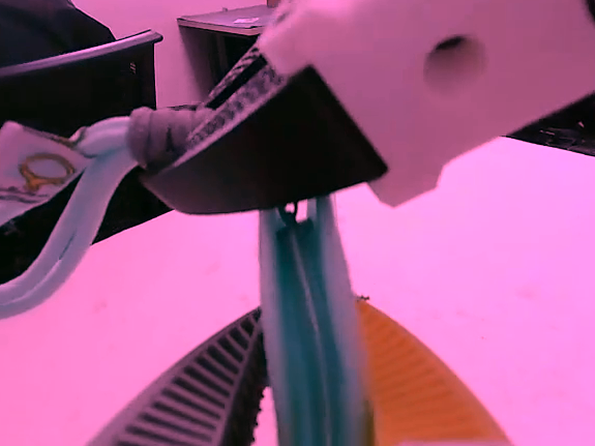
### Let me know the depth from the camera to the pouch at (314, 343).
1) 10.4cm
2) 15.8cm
1) 10.4cm

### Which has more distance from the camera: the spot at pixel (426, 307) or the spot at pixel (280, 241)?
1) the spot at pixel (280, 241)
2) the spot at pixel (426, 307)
2) the spot at pixel (426, 307)

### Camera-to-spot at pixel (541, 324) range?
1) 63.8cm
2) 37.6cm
2) 37.6cm

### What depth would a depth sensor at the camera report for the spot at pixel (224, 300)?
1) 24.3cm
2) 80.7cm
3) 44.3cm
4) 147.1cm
3) 44.3cm

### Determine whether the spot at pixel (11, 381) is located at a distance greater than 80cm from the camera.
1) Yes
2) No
2) No

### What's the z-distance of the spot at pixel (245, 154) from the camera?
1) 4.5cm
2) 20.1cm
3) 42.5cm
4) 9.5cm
4) 9.5cm

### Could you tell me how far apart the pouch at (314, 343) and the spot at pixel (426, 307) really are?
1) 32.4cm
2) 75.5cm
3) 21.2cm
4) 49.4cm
1) 32.4cm

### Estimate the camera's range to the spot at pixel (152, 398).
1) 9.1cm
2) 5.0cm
1) 9.1cm

